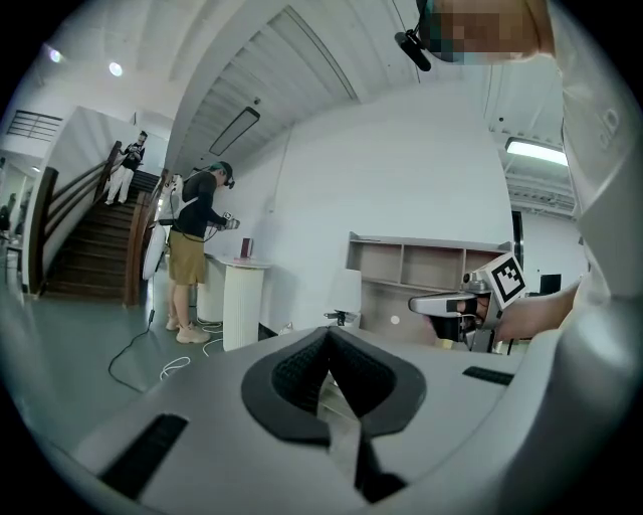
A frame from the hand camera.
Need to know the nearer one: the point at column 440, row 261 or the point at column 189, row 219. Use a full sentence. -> Of the two, the point at column 440, row 261 and the point at column 189, row 219, the one nearest the camera is the point at column 440, row 261.
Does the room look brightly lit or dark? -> Brightly lit
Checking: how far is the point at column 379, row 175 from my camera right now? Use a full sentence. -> The point at column 379, row 175 sits 1.012 metres from the camera.
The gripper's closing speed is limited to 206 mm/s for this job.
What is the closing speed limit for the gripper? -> 206 mm/s
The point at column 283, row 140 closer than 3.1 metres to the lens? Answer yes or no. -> yes
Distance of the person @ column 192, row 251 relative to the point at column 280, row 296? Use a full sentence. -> Measured point to point, the point at column 280, row 296 and the person @ column 192, row 251 are 0.855 metres apart.
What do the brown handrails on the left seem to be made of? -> Wood
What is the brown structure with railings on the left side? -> A staircase
